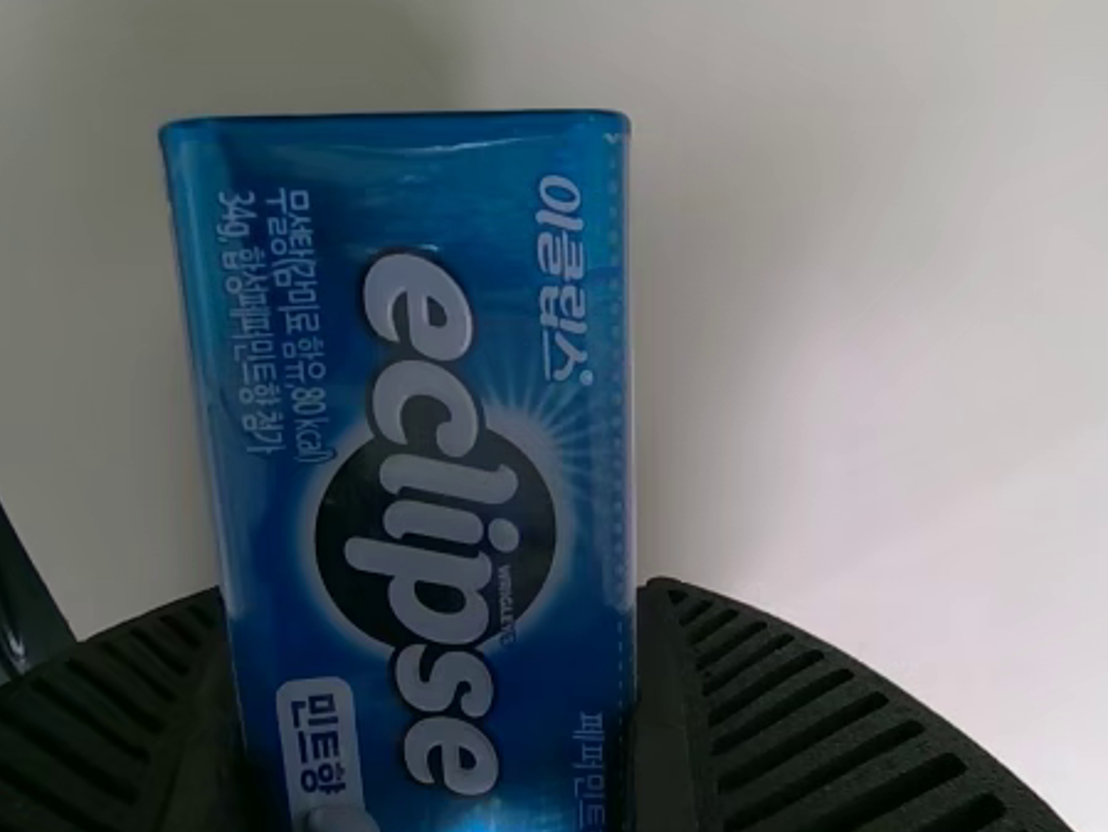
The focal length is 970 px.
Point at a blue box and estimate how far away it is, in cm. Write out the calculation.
Location: (405, 285)
Endpoints: (221, 532), (631, 524)
Size in pixels = sqrt((631 - 221)^2 + (532 - 524)^2) = 410 px
True size ≈ 3.6 cm
Depth = focal length * true size / size in pixels = 970 * 3.6 / 410 = 8.5 cm
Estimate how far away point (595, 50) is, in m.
0.116
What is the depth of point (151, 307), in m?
0.119
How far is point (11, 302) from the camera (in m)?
0.115
